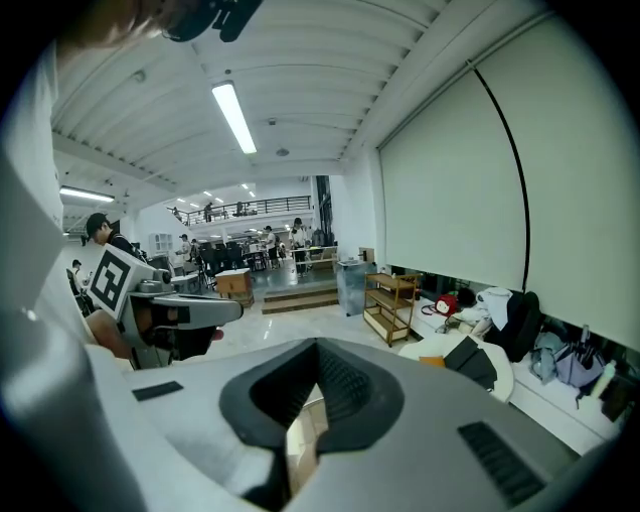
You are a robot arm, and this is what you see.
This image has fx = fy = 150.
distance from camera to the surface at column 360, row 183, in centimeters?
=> 237.1 centimeters
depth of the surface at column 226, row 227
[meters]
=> 4.284 meters
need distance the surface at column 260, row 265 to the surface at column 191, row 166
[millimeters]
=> 3325 millimeters
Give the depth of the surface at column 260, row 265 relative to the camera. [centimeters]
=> 471.5 centimeters
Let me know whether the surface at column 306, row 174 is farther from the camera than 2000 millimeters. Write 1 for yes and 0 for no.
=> 1
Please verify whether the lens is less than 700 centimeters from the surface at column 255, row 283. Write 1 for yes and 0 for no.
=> 1
